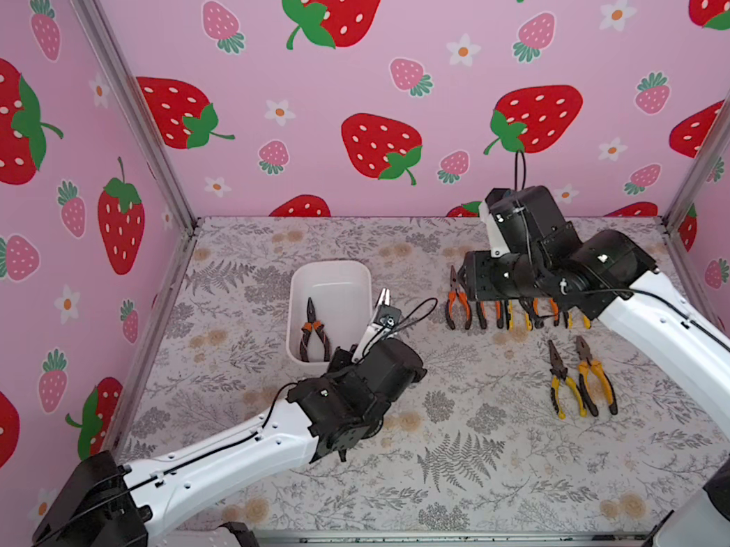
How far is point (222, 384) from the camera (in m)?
0.963
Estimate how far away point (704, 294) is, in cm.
115.4
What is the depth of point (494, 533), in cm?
81.5
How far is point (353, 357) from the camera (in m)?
0.716
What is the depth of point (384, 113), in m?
1.057
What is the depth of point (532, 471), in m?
0.862
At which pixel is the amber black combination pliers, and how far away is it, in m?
(587, 365), 0.973 m
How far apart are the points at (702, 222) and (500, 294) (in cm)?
76.8
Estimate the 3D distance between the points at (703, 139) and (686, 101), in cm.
10.9
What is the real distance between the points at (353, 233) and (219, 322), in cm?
36.3
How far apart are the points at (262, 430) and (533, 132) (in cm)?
84.8
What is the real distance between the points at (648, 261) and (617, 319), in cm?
6.7
